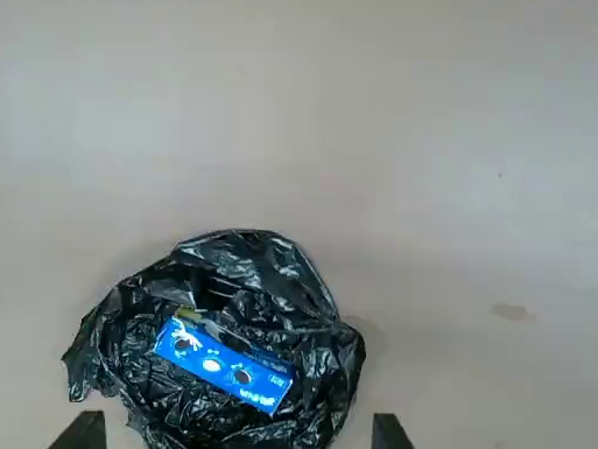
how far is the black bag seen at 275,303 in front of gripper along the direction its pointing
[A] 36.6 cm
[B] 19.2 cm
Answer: A
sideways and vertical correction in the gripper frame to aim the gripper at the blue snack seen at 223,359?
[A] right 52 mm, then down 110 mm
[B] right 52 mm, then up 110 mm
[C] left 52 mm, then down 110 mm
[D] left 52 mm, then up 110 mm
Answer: C
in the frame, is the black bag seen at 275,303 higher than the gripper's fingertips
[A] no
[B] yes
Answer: B
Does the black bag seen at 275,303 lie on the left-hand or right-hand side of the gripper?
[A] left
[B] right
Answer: B
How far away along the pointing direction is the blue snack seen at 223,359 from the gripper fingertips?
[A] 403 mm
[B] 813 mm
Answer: A
